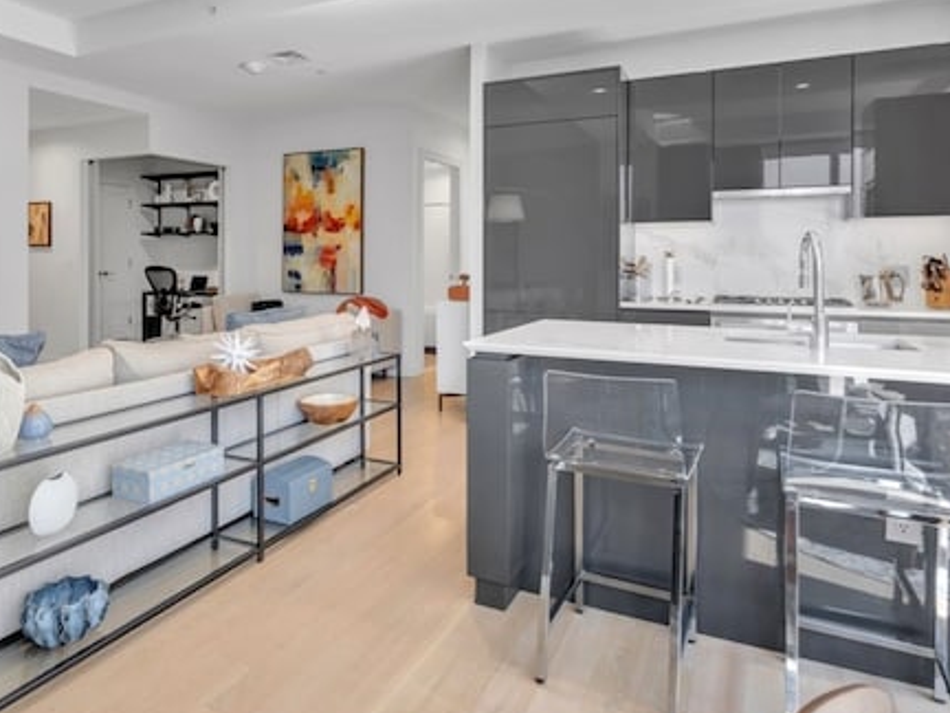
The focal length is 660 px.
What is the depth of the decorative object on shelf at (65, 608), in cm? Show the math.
Edges: (21, 611), (107, 611)
Physical span ≈ 26.4 cm
Apparent span = 107 - 21 = 86 px
Depth = focal length × physical span / apparent span = 660 × 26.4 / 86 = 202.6 cm
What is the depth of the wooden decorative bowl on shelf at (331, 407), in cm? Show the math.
Edges: (298, 406), (358, 406)
Physical span ≈ 30.0 cm
Apparent span = 358 - 298 = 60 px
Depth = focal length × physical span / apparent span = 660 × 30.0 / 60 = 330.0 cm
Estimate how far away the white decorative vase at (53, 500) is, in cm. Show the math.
Edges: (54, 474), (54, 535)
Physical span ≈ 18.4 cm
Apparent span = 535 - 474 = 61 px
Depth = focal length × physical span / apparent span = 660 × 18.4 / 61 = 199.1 cm
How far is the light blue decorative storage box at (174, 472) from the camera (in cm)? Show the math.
Edges: (110, 489), (224, 454)
Physical span ≈ 41.7 cm
Apparent span = √((224 - 110)² + (489 - 454)²) = 119 px
Depth = focal length × physical span / apparent span = 660 × 41.7 / 119 = 231.3 cm
